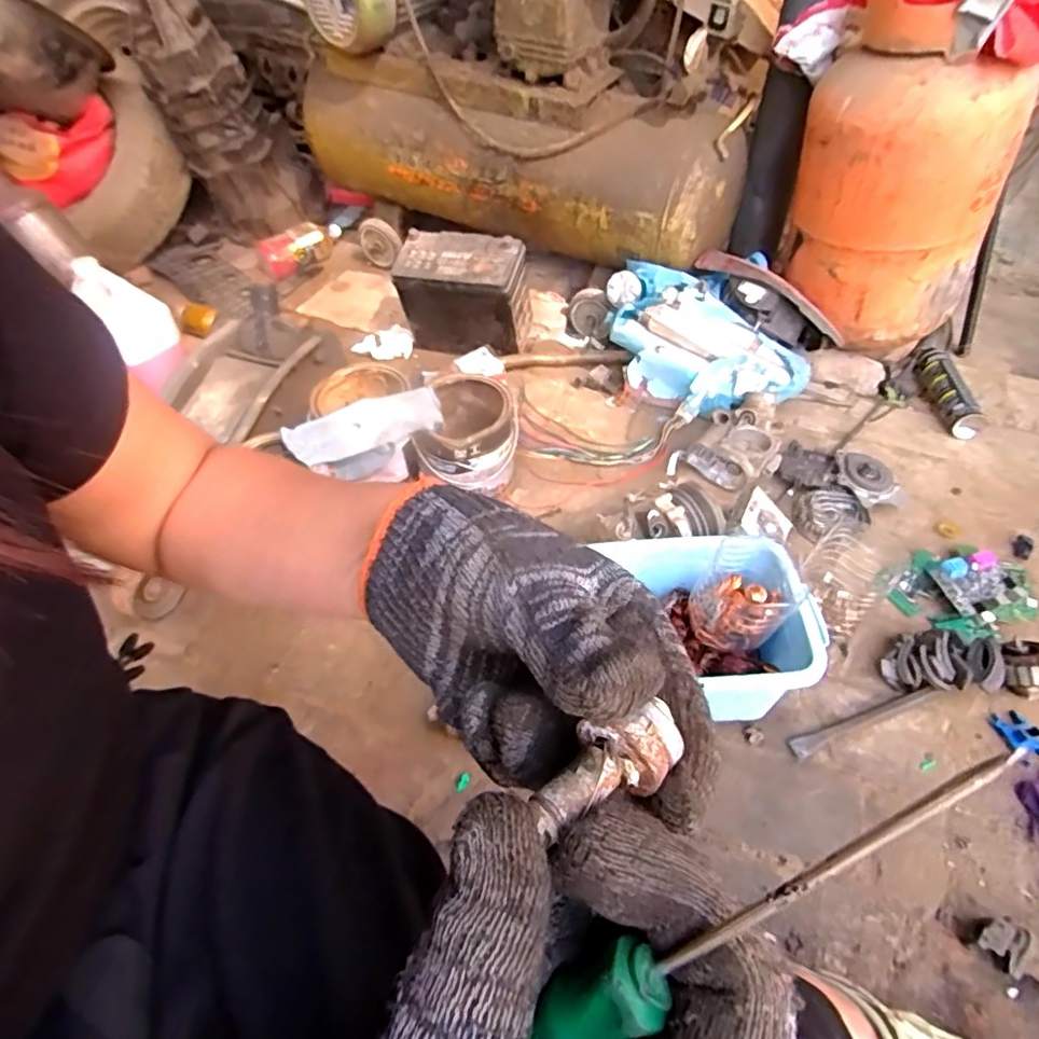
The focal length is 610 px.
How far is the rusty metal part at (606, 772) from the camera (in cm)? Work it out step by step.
Edge pixels: (529, 803), (678, 729)
Real size ≈ 4.1 cm
Apparent size = √((678 − 529)² + (803 − 729)²) = 166 px
Depth = focal length × real size / apparent size = 610 × 4.1 / 166 = 15.1 cm
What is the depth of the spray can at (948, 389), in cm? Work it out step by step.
Edge pixels: (922, 352), (971, 439)
Real size ≈ 17.4 cm
Apparent size = √((971 − 922)² + (439 − 352)²) = 100 px
Depth = focal length × real size / apparent size = 610 × 17.4 / 100 = 106.1 cm
